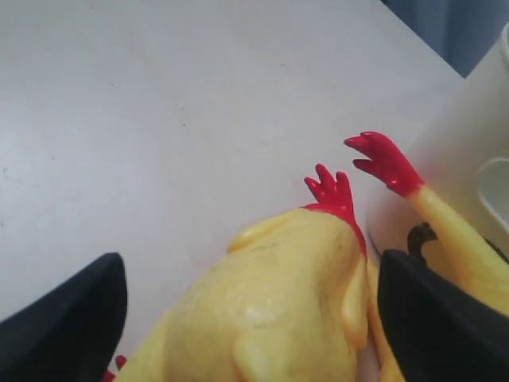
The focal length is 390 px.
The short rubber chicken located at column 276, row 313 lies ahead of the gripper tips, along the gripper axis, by 0.5 cm.
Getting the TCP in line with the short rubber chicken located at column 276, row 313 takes 0.8 cm to the right and 1.8 cm down.
